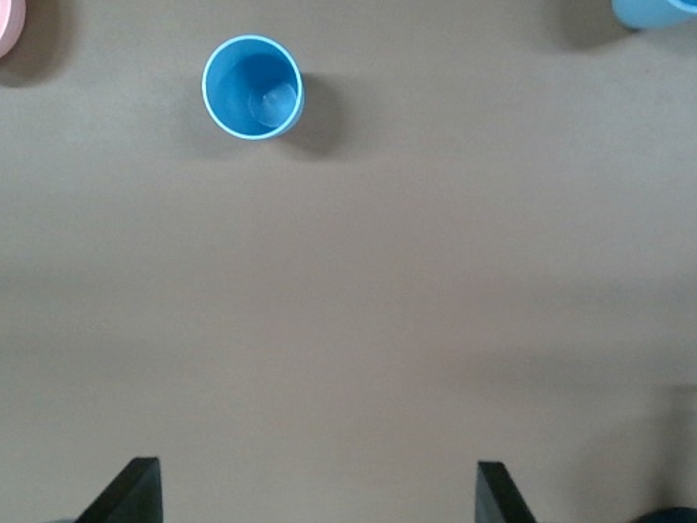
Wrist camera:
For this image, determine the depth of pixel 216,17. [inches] around 20.5 in
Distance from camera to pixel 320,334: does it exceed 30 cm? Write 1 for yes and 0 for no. 1
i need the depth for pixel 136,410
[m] around 0.600 m
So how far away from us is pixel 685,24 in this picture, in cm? around 50.0 cm
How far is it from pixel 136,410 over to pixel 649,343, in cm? around 56.7 cm
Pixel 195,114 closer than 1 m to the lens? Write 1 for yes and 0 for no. 1
